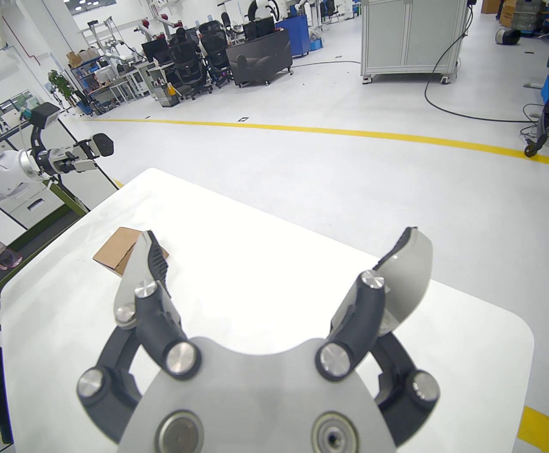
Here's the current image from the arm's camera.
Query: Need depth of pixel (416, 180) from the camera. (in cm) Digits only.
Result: 126.2
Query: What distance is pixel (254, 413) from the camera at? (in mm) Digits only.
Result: 44
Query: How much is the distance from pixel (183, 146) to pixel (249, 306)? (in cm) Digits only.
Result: 251.8
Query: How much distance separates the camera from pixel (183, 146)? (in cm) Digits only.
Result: 241.1
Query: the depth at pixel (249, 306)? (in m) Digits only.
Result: 0.317
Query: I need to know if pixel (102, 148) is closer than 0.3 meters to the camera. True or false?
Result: false
